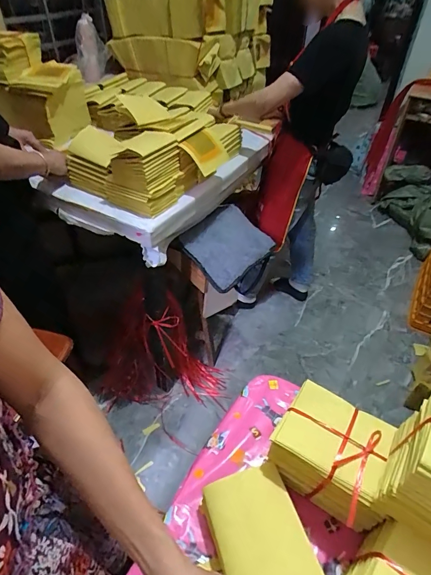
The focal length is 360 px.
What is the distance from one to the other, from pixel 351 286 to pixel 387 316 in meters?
0.235

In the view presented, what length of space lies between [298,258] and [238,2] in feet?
5.837

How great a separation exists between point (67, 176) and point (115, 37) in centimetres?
133.6

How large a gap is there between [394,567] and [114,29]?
2401 millimetres

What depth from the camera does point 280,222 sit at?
156.8cm

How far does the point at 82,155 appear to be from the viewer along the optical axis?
1073mm

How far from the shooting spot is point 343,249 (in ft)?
7.418

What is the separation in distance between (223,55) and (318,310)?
1.429 meters

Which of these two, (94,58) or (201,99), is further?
(94,58)

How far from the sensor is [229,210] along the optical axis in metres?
1.363

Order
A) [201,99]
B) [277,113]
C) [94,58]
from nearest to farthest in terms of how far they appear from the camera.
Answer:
[277,113]
[201,99]
[94,58]

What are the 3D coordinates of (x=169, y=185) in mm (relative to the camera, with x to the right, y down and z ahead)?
(-133, -295, 1046)

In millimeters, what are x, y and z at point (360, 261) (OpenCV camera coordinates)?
(830, -150, 2073)

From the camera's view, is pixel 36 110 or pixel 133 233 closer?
pixel 133 233

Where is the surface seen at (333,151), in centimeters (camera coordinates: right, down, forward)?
(47.1, -54.4, 145.0)

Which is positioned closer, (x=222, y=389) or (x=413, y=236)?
(x=222, y=389)

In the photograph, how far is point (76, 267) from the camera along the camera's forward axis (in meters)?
1.476

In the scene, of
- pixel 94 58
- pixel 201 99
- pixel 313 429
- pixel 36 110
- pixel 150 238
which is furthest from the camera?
pixel 94 58

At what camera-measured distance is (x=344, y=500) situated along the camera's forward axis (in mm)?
487

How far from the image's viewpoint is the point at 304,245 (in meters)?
1.767

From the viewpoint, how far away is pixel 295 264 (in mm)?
1915

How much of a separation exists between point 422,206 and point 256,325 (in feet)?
4.058

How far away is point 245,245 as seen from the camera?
3.973ft
